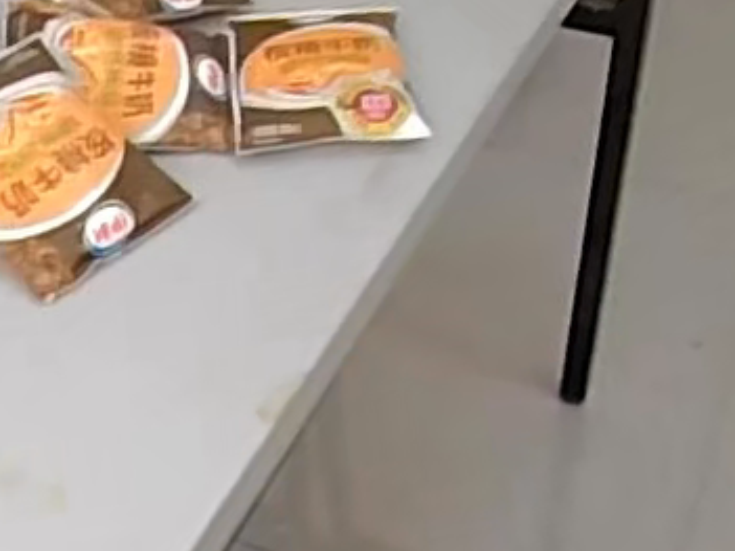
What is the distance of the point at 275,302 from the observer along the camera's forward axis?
616 mm

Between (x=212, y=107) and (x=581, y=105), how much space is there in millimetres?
997

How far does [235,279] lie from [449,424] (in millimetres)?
1244

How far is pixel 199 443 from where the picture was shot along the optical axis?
1.823 ft

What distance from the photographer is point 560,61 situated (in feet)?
5.440

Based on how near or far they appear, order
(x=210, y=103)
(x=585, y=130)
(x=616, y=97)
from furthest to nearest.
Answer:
(x=585, y=130), (x=616, y=97), (x=210, y=103)

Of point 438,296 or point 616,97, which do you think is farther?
point 438,296

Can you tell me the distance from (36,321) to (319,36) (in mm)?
248

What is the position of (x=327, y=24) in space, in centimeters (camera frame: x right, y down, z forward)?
(-2.3, -14.6, 76.5)

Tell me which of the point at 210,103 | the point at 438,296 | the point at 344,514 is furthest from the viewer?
the point at 344,514

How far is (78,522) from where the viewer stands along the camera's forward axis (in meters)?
0.522

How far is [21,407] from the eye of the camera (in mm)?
565

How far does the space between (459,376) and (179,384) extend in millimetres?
1251

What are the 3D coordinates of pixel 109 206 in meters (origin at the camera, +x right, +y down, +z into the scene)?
(-0.126, -0.033, 0.639)

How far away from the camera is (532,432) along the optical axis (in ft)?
5.735

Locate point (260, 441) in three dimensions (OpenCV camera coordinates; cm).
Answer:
(-4.5, 6.9, 55.7)

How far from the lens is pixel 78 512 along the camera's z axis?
0.528 metres

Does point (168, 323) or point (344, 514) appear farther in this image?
point (344, 514)

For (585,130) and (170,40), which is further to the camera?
(585,130)

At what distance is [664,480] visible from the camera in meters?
1.599

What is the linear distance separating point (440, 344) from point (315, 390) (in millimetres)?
1250

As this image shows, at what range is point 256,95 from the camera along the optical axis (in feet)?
2.358

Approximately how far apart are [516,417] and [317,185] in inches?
44.52
